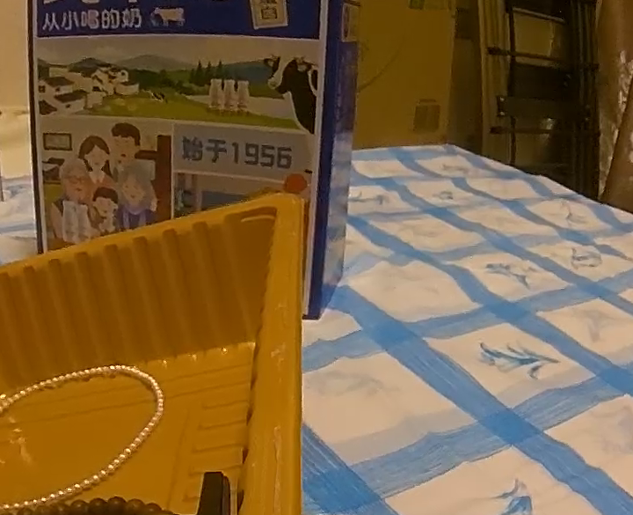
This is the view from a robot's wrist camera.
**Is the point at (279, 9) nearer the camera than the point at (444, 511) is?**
no

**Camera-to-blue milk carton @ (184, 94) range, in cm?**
41.7 cm

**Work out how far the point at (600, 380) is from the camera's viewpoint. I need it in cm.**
39.1 cm

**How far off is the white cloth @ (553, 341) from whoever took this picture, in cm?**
43.9 cm

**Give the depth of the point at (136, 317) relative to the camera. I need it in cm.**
32.7 cm

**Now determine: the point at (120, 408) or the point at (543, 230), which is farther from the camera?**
the point at (543, 230)

